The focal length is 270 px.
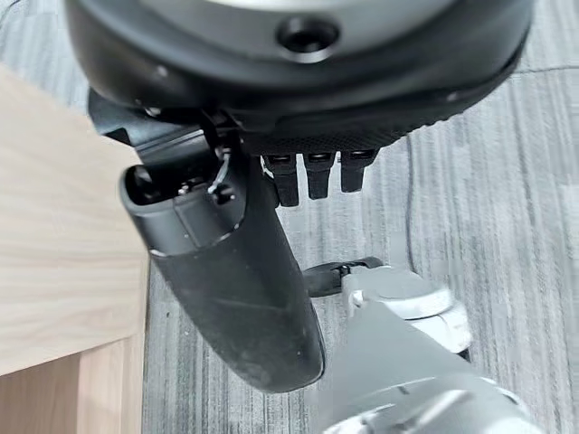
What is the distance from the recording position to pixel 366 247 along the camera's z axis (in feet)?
1.987

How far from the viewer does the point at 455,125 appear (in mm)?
617

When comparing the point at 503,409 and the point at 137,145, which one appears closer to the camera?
the point at 137,145

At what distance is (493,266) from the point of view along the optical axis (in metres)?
0.562

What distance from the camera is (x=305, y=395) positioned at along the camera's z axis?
0.583 m

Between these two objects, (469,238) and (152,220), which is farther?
(469,238)

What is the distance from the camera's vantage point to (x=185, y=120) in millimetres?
56

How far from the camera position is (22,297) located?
36.8cm

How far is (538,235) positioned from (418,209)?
0.237 metres

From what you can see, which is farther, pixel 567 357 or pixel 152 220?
pixel 567 357

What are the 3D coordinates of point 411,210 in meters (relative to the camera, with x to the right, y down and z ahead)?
(0.272, -0.035, 0.603)

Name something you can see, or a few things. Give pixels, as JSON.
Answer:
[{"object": "wooden panel", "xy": [54, 245]}]

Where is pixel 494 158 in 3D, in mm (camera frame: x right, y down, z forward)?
(447, -145, 593)

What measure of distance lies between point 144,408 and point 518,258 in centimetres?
87.5

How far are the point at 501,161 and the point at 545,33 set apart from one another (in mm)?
337

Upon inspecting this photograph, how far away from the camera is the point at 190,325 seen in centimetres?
64.4

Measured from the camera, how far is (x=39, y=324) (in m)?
0.387

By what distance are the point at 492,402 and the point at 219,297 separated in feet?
0.463
